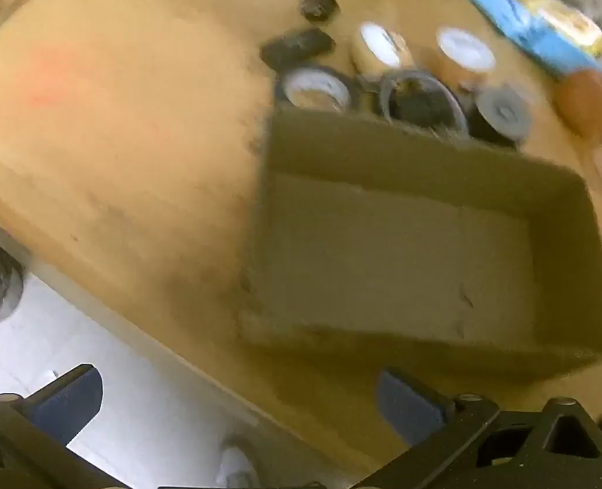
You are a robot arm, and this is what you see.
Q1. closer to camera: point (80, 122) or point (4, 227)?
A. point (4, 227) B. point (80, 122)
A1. A

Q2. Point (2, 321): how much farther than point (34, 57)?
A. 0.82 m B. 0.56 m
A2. B

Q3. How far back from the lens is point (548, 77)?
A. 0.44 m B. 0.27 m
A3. A

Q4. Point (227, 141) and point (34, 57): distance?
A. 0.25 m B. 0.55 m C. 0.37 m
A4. A

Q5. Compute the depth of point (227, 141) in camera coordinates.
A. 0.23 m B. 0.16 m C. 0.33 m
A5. C

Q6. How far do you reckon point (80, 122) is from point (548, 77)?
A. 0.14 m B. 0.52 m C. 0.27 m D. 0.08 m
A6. B

